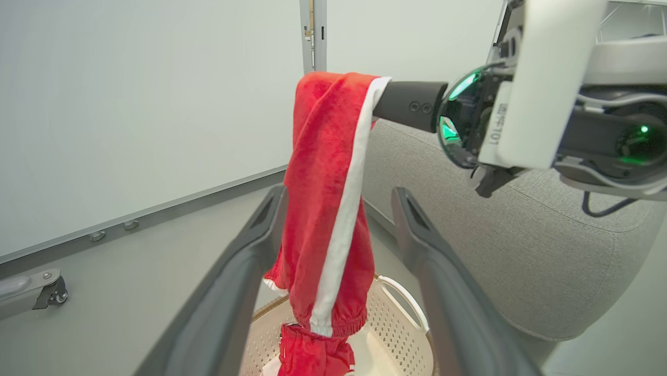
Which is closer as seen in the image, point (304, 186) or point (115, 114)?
point (304, 186)

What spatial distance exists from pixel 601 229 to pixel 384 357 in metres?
0.409

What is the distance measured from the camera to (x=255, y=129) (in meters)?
0.788

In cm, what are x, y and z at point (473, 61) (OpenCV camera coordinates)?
(66.1, -59.9, 120.9)

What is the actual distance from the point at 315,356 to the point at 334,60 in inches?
30.90

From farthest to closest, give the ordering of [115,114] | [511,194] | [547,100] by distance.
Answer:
[115,114], [511,194], [547,100]

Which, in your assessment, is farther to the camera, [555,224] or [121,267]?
[121,267]

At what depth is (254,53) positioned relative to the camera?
678mm

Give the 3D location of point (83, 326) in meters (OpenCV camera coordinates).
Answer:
(-0.540, 0.299, 0.540)

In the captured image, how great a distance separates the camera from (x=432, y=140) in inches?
20.59

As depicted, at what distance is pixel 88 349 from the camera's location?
0.507m

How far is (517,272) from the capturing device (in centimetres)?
41.2

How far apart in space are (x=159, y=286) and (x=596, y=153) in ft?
2.567

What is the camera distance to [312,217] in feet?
0.511

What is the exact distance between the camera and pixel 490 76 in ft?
0.352

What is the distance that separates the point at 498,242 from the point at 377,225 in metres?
0.391

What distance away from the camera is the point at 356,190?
0.464ft
